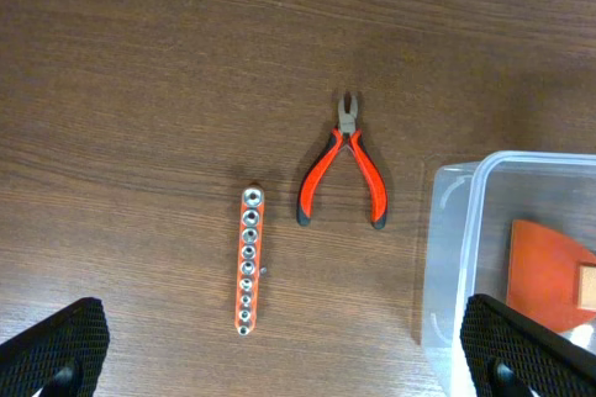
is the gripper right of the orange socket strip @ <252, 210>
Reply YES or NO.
YES

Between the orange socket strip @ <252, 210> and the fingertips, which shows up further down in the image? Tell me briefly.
In the image, the fingertips appear further down.

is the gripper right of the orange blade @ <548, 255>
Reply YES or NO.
NO

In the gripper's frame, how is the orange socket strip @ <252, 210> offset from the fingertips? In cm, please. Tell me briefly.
Go 2.7 centimeters left, 9.1 centimeters down and 20.1 centimeters forward.

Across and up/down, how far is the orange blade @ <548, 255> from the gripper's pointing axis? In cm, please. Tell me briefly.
You'd move 21.6 centimeters right and 13.2 centimeters down.

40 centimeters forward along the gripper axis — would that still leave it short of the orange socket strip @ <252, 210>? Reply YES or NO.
NO

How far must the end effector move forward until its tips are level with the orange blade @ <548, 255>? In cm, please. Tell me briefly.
Estimated 19.6 centimeters.

